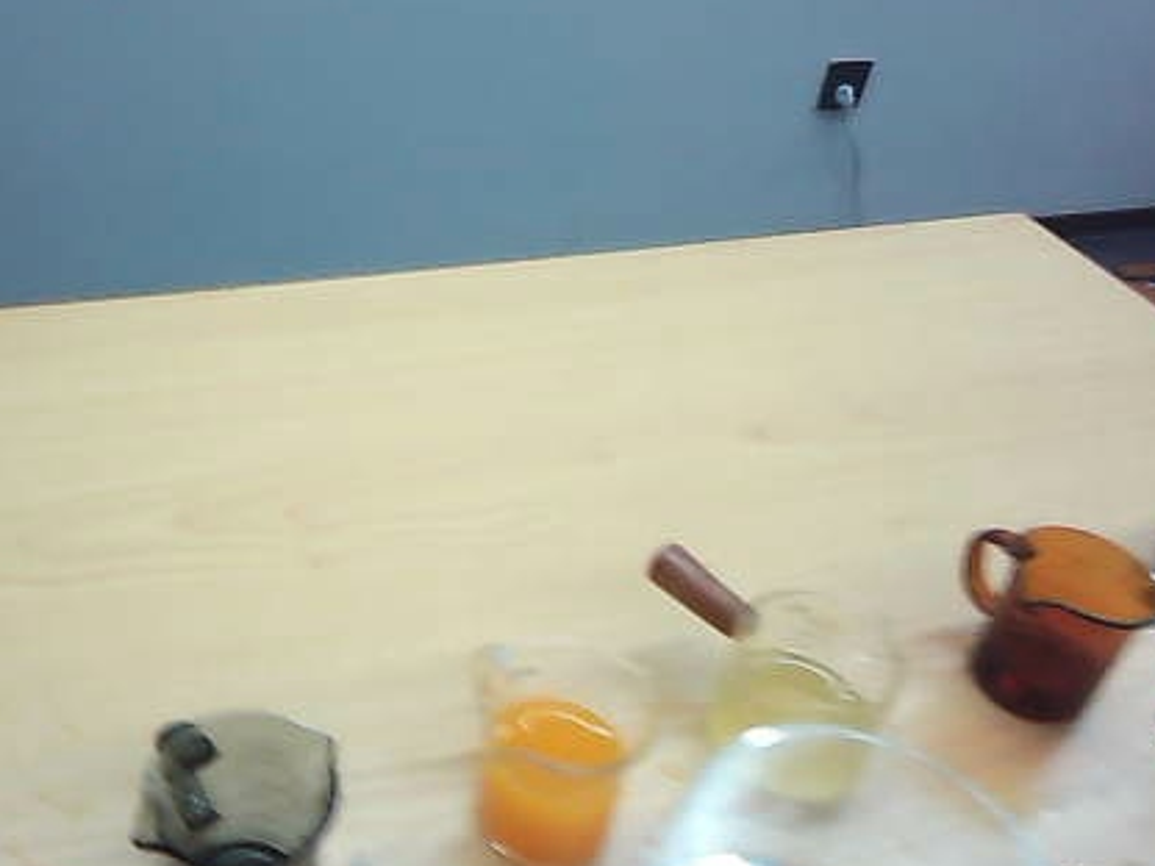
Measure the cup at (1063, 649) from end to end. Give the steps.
Actual span: about 7.9 cm
Endpoints: (1063, 528), (1063, 720)
Span in pixels = 720 - 528 = 192 px
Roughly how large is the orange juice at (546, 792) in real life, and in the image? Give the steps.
Actual span: about 5.7 cm
Endpoints: (528, 864), (569, 702)
Span in pixels = sqrt((569 - 528)^2 + (864 - 702)^2) = 167 px
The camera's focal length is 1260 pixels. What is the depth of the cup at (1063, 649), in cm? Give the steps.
Depth = focal length * actual span / span in pixels = 1260 * 7.9 / 192 = 51.8 cm
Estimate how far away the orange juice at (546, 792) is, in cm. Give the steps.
Depth = focal length * actual span / span in pixels = 1260 * 5.7 / 167 = 43.0 cm
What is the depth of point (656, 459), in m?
0.639
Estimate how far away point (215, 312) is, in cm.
70.7
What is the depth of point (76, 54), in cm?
166.2
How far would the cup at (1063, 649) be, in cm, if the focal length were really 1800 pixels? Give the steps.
Depth = focal length * actual span / span in pixels = 1800 * 7.9 / 192 = 74.1 cm
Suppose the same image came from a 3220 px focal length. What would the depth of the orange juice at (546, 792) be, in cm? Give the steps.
Depth = focal length * actual span / span in pixels = 3220 * 5.7 / 167 = 109.9 cm
